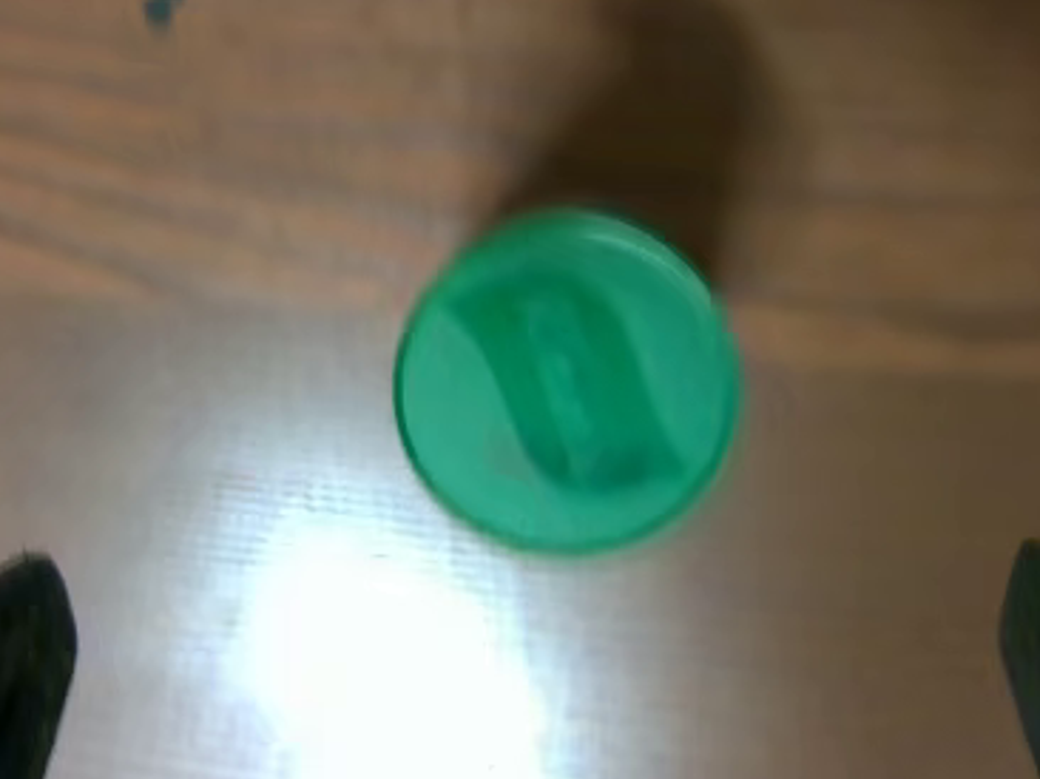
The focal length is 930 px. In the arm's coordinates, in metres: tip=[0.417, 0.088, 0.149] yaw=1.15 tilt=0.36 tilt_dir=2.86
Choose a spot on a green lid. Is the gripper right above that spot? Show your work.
Green lid: pixel (569, 353)
Spot straight below the gripper: (542, 448)
Offset right in the picture ≈ 0.005 m
Offset up in the picture ≈ 0.018 m
Picture right, in the arm's axes = (cos(yaw), sin(yaw)) = (cos(1.15), sin(1.15)) = (0.408, 0.913)
Picture up, in the arm's axes = (-sin(yaw), cos(yaw)) = (-0.913, 0.408)
Move = offset right × picture right + offset up × picture up = 0.005 × (0.408, 0.913) + 0.018 × (-0.913, 0.408) = (-0.014, 0.012) m
Target = tip + move = (0.417, 0.088) + (-0.014, 0.012) = (0.403, 0.100) m
Length of the move = √((-0.014)² + 0.012²) = 0.018 m
Lined up (within 0.02 m)? 0.018 < 0.02, so yes
